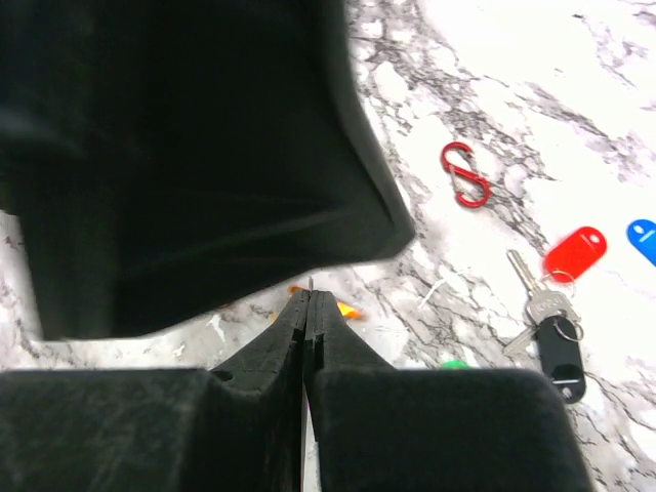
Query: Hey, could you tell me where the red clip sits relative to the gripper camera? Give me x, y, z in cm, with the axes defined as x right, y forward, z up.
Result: [9.7, 26.8, 4.6]
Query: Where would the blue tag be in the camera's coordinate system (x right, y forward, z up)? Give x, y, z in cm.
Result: [20.1, 25.7, 1.0]
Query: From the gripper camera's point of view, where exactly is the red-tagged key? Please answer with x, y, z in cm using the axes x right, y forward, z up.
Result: [16.1, 25.3, 0.1]
